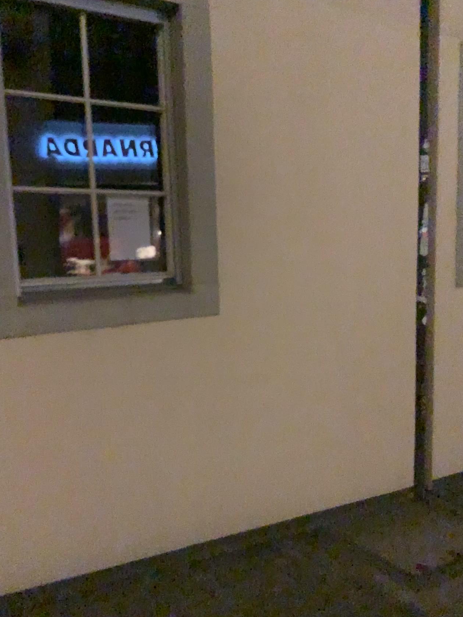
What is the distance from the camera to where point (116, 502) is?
2630 millimetres

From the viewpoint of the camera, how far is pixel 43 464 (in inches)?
95.4

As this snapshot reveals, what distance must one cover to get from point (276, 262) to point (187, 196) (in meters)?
0.61

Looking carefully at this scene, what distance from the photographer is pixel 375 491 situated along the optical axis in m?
3.68

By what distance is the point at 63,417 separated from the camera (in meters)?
2.46

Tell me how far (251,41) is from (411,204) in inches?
57.0

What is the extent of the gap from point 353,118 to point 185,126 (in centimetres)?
109

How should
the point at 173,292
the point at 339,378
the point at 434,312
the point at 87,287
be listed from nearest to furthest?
the point at 87,287 < the point at 173,292 < the point at 339,378 < the point at 434,312

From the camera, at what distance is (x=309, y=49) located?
3.08m

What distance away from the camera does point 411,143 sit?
3634 millimetres

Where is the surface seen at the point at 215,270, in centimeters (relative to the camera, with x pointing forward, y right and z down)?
(285, -8, -18)

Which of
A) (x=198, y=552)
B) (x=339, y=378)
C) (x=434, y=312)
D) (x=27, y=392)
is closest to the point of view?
(x=27, y=392)

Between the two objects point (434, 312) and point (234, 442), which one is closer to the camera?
point (234, 442)

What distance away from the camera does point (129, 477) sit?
2665 mm

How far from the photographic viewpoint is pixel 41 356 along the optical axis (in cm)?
239

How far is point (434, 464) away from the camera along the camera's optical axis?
399cm

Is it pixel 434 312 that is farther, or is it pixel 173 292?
pixel 434 312

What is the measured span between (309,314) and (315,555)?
4.07 ft

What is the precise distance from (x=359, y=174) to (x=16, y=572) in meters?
2.63

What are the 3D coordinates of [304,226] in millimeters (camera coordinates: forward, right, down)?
(3153, 384, -434)

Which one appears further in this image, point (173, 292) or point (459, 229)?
point (459, 229)

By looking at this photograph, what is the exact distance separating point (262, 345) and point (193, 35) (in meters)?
1.50

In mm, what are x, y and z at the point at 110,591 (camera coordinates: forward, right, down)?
(2532, -523, 1223)
